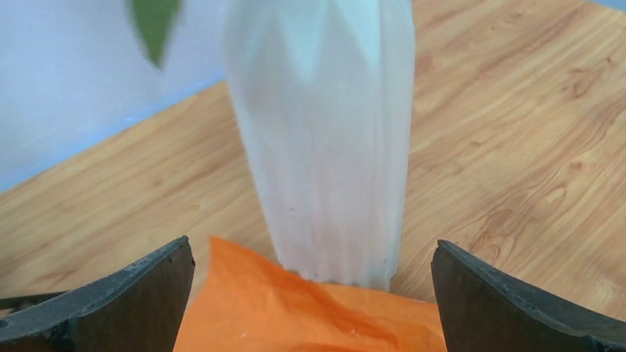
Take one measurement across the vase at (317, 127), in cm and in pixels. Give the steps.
Actual size ≈ 7.5 cm
Opposite edges: (238, 127), (410, 127)
Size in pixels = 410 − 238 = 172 px
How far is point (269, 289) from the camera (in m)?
0.281
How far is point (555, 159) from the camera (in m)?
0.354
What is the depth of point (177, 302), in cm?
13.1
